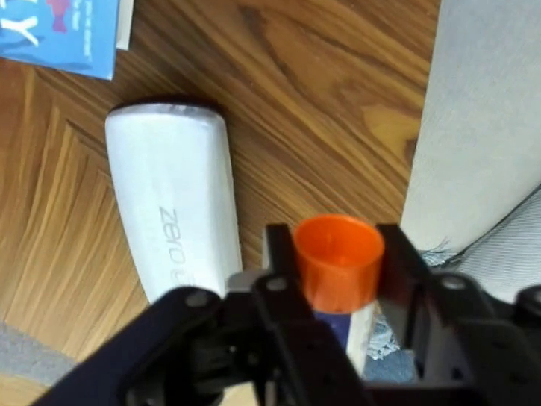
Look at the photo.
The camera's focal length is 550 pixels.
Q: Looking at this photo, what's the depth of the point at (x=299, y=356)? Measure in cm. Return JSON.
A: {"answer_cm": 9.5}
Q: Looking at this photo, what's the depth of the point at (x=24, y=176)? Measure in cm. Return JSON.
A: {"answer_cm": 30.3}
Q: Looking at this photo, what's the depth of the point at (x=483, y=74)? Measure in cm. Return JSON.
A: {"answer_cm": 59.4}
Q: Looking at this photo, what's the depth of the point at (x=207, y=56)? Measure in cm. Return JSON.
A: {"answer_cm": 25.8}
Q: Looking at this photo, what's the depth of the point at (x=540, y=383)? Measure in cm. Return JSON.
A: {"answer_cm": 9.0}
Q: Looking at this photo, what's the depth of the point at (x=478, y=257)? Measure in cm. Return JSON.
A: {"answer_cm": 79.3}
